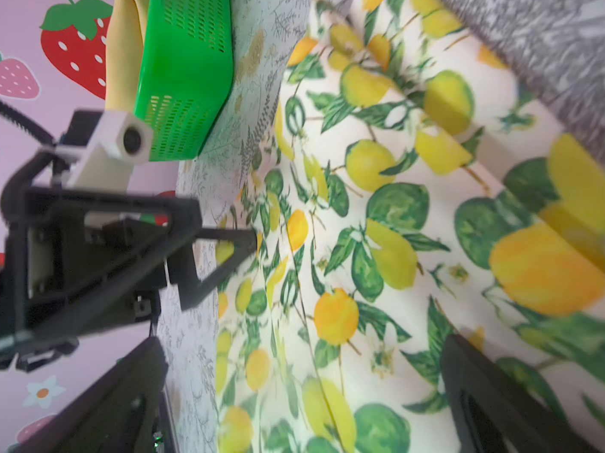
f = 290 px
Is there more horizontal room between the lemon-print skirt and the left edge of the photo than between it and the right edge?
yes
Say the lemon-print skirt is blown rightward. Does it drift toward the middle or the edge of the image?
the edge
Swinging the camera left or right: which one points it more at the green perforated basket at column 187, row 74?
left
